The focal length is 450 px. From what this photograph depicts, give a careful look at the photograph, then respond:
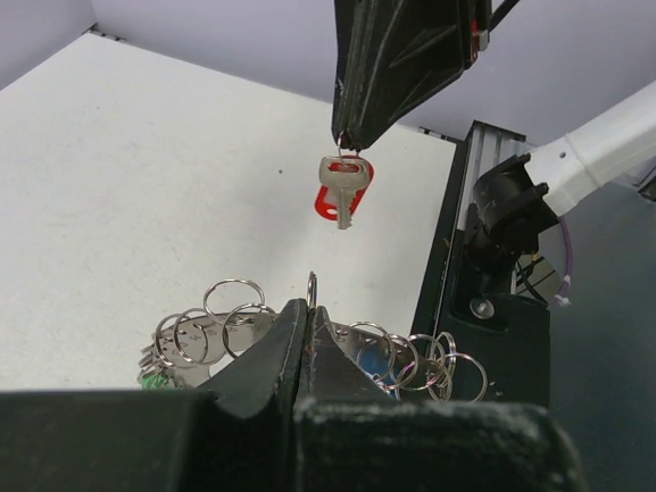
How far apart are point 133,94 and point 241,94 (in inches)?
6.86

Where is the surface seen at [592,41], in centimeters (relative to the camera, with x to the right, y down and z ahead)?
(37.9, -29.3, 64.9)

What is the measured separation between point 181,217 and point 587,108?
645 millimetres

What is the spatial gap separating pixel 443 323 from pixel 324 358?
467 mm

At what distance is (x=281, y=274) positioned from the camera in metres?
0.547

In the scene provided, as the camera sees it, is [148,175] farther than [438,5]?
Yes

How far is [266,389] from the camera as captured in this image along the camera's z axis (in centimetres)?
7.8

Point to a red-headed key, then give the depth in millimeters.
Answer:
(343, 191), 215 millimeters

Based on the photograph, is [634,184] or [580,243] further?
[634,184]

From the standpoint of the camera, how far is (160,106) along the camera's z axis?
2.358 feet

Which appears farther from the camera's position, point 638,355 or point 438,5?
point 638,355

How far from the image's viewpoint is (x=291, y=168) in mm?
666

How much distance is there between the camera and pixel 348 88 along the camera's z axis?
19.9 cm

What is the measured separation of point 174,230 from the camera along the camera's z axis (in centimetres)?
56.8

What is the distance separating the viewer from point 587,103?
714mm

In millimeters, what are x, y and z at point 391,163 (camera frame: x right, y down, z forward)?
(99, -129, 704)

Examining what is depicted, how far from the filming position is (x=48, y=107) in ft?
2.240

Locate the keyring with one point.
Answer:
(193, 342)

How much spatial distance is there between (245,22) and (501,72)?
0.438m
